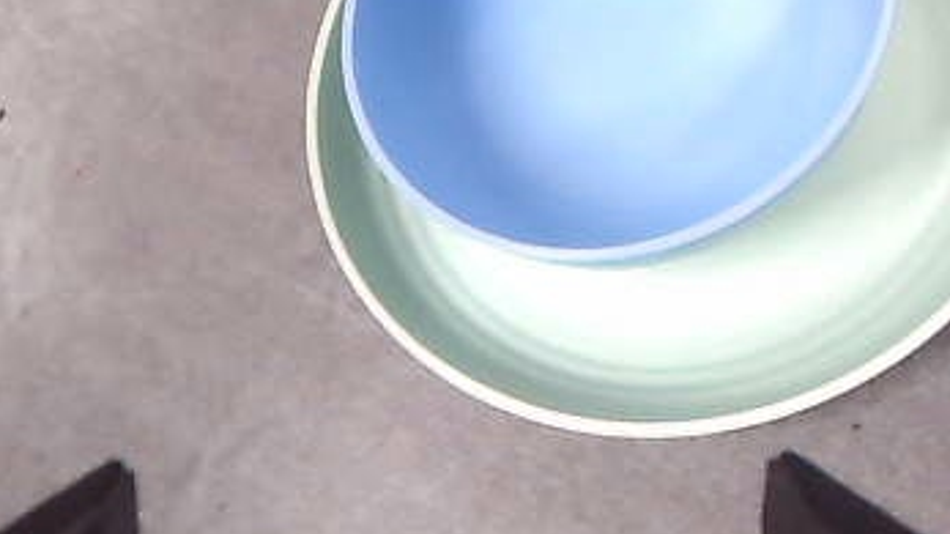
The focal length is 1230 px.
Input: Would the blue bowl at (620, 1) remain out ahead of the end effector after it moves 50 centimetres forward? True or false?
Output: false
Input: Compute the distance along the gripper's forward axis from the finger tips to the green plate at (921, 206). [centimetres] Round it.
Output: 19 centimetres
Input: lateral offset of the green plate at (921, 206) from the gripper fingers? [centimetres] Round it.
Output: right by 12 centimetres
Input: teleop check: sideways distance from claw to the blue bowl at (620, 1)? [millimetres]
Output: right by 51 millimetres
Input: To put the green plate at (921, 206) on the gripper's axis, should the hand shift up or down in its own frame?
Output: down
